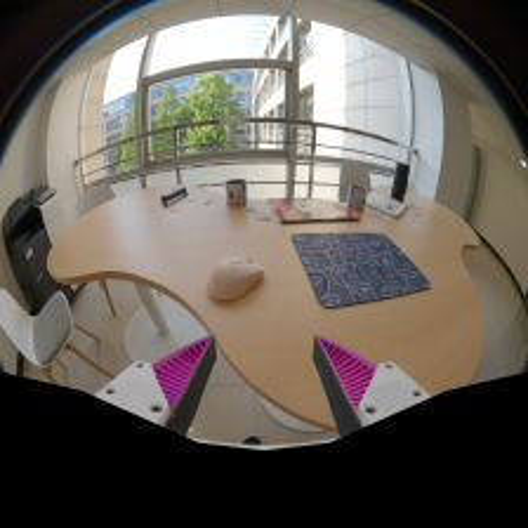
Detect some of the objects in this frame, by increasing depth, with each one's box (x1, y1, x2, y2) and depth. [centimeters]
beige computer mouse: [207, 257, 264, 299]; 34.5 cm
dark blue mouse pad: [292, 233, 431, 309]; 40.8 cm
patterned can: [226, 179, 248, 207]; 64.6 cm
red magazine: [269, 198, 361, 224]; 64.8 cm
patterned can: [346, 186, 368, 210]; 67.1 cm
black stapler: [160, 186, 189, 207]; 79.5 cm
white chair: [339, 160, 370, 203]; 153.2 cm

